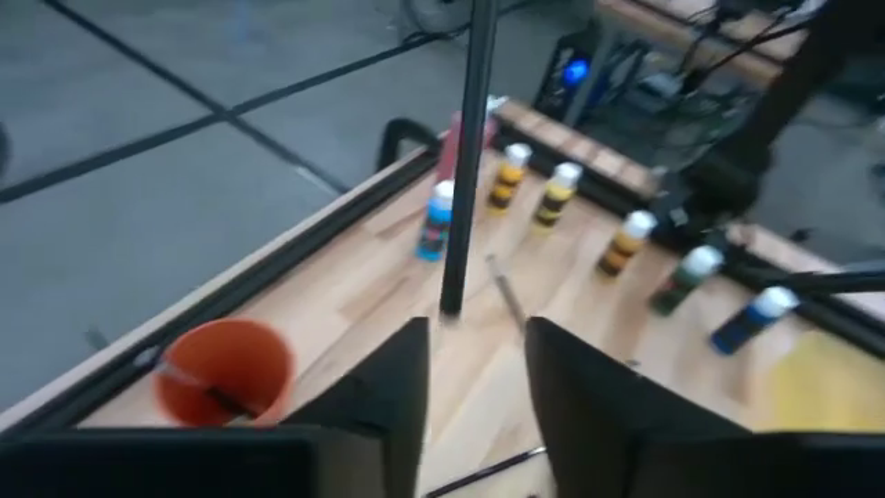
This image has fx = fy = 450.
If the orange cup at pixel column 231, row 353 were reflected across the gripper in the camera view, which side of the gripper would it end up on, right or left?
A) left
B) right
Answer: B
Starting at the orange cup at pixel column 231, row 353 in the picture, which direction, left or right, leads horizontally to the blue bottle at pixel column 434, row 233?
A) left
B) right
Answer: B
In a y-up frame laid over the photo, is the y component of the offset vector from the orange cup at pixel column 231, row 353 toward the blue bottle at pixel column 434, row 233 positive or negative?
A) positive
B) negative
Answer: A
